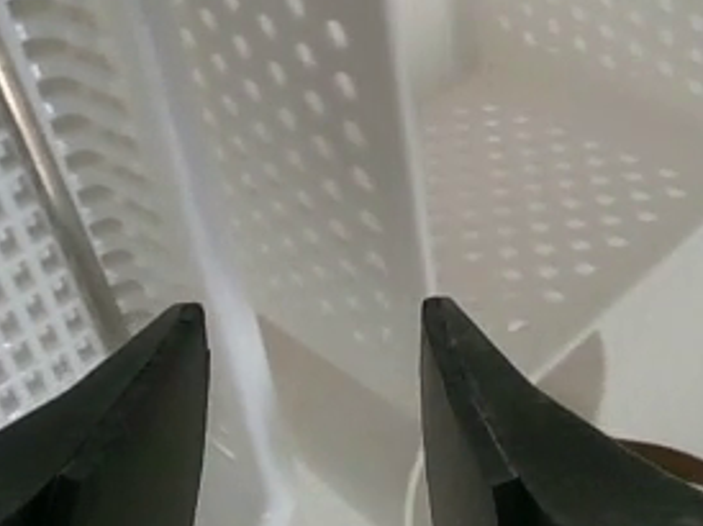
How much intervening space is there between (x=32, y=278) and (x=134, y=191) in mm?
34

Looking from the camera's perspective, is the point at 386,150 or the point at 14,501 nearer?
the point at 14,501

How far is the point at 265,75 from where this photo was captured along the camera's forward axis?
17.6 centimetres

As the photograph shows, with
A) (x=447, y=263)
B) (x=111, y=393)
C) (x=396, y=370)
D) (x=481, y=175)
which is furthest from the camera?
(x=481, y=175)

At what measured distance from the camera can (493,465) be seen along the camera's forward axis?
0.285ft

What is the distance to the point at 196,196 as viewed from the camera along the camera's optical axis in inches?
8.25

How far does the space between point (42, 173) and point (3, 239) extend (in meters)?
0.017

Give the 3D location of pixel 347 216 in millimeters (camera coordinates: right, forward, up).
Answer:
(-1, 182, 8)

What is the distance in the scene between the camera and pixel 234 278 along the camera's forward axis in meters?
0.224

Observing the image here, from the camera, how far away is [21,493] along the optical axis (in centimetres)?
8.1

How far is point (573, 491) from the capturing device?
0.080 m

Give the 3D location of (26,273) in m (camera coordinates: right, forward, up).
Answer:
(-0.075, 0.235, -0.002)

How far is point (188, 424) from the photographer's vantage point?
0.427 ft

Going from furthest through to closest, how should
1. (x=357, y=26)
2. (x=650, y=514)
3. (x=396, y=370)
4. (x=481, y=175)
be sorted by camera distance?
1. (x=481, y=175)
2. (x=396, y=370)
3. (x=357, y=26)
4. (x=650, y=514)

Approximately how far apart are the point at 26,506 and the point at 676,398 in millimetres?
494

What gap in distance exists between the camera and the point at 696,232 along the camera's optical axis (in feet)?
0.780

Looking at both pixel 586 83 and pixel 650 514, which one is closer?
pixel 650 514

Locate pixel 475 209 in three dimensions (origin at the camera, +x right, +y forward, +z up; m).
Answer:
(0.031, 0.257, 0.014)

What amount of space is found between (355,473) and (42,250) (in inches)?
3.51

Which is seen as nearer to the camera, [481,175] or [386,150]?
[386,150]

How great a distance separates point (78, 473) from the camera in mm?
86

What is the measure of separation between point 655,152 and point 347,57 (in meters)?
0.132

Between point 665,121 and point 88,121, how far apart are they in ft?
0.481
